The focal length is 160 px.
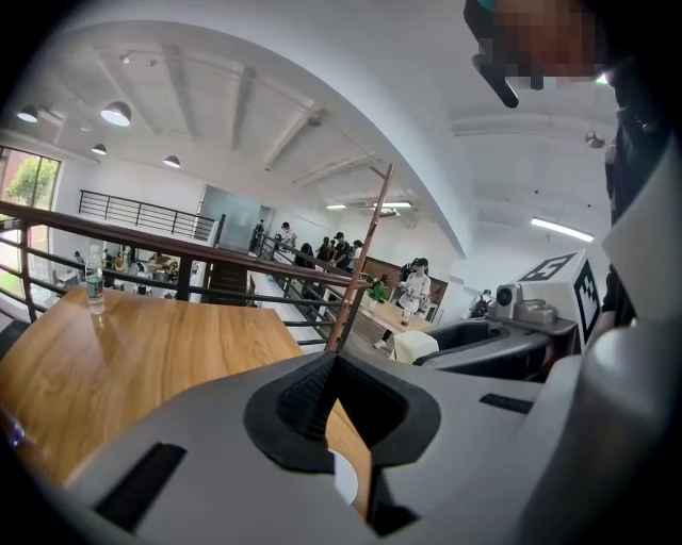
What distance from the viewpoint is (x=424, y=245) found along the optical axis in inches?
156.67

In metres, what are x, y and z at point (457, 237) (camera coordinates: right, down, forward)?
(1.975, -0.580, 2.273)

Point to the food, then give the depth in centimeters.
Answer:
[415,344], 9.8 centimeters

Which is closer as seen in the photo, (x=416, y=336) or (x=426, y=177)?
(x=416, y=336)

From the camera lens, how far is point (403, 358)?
106mm

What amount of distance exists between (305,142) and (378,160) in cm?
173.1

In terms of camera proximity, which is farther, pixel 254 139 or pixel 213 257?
pixel 254 139

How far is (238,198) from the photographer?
4407 millimetres

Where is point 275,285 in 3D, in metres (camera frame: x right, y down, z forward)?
(-1.164, 0.242, 2.876)

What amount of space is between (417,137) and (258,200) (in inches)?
197.43

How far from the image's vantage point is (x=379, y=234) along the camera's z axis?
16.131 feet

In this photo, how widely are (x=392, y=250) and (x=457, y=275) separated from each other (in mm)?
1911

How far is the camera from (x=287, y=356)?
0.532 m

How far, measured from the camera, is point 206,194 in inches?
149.55

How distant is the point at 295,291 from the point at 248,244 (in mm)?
3811

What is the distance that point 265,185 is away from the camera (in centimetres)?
464.0

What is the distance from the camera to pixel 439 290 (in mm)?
3557

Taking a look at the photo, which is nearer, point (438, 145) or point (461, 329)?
point (461, 329)
